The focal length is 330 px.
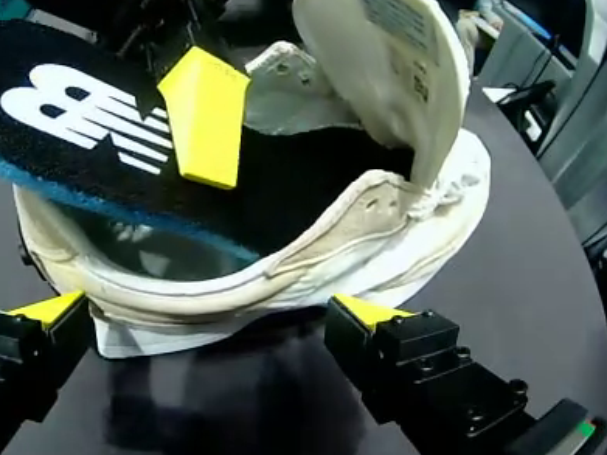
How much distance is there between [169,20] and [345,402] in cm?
20.9

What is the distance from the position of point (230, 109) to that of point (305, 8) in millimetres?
51

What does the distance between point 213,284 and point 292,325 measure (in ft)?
0.309

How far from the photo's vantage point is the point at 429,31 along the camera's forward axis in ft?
0.248

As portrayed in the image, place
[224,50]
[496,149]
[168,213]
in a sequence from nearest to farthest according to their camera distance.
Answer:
[168,213] → [224,50] → [496,149]

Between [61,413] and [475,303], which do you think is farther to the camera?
[475,303]

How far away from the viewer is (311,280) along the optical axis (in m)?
0.111

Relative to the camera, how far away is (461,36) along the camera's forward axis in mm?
1401

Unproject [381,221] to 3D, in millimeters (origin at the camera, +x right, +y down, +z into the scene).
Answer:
(27, -2, 114)

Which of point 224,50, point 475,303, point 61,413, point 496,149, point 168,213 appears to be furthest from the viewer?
point 496,149

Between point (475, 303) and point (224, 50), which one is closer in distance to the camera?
point (224, 50)

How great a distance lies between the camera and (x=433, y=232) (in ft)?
0.541

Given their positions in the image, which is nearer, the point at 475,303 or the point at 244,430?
the point at 244,430

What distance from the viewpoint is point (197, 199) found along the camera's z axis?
0.085m

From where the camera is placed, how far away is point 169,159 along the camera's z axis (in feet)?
0.268

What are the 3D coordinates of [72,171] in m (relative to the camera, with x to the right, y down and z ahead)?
(-0.047, -0.010, 0.054)

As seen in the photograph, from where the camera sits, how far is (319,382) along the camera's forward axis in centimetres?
17.1

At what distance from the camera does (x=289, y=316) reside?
0.185 meters

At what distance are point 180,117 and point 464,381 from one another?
0.104 m

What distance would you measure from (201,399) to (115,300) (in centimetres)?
9.0

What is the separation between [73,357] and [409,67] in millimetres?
146

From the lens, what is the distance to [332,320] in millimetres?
115

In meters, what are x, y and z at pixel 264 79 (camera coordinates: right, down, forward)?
(-0.015, -0.062, 0.129)
